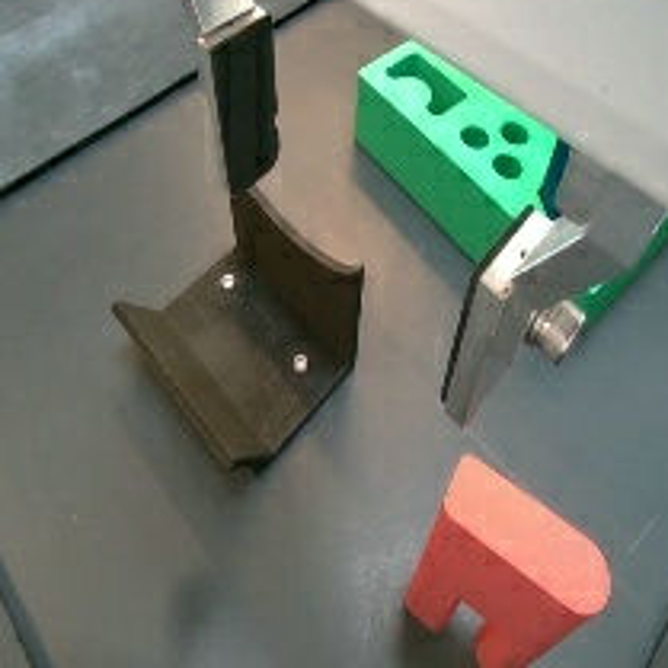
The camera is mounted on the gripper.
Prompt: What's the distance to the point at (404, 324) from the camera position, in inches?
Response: ~14.3 inches

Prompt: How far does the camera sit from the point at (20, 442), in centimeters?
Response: ~30.8 centimeters

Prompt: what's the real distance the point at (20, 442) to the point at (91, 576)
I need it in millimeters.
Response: ~88 millimeters

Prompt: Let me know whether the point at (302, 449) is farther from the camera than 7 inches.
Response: Yes

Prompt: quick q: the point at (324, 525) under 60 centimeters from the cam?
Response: Yes

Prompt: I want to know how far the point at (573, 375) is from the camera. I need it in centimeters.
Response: ~34.6 centimeters

